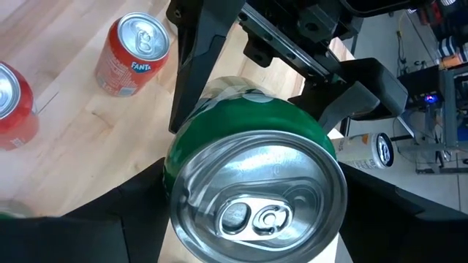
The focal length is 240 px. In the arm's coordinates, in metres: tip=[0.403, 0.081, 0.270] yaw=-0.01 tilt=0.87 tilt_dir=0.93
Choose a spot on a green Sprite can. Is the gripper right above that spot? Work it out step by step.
Green Sprite can: at (256, 183)
Going straight down, the gripper lands at: (256, 171)
Gap right in the image ≈ -0.025 m
Gap up in the image ≈ -0.009 m
Image right, in the arm's axes = (cos(yaw), sin(yaw)) = (cos(-0.01), sin(-0.01)) = (1.000, -0.010)
Image up, in the arm's axes = (-sin(yaw), cos(yaw)) = (0.010, 1.000)
Move = gap right × image right + gap up × image up = -0.025 × (1.000, -0.010) + (-0.009) × (0.010, 1.000) = (-0.025, -0.009) m
Goal = tip + move = (0.403, 0.081) + (-0.025, -0.009) = (0.378, 0.072) m
Distance to move = √((-0.025)² + (-0.009)²) = 0.027 m
Lined up (within 0.02 m)? 0.027 ≥ 0.02, so no
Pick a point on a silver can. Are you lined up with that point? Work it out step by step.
Silver can: at (364, 150)
Going straight down, the gripper lands at: (256, 171)
Gap right in the image ≈ 0.271 m
Gap up in the image ≈ 0.060 m
Image right, in the arm's axes = (cos(yaw), sin(yaw)) = (cos(-0.01), sin(-0.01)) = (1.000, -0.010)
Image up, in the arm's axes = (-sin(yaw), cos(yaw)) = (0.010, 1.000)
Move = gap right × image right + gap up × image up = 0.271 × (1.000, -0.010) + 0.060 × (0.010, 1.000) = (0.272, 0.057) m
Goal = tip + move = (0.403, 0.081) + (0.272, 0.057) = (0.675, 0.138) m
Distance to move = √(0.272² + 0.057²) = 0.278 m
Lined up (within 0.02 m)? 0.278 ≥ 0.02, so no
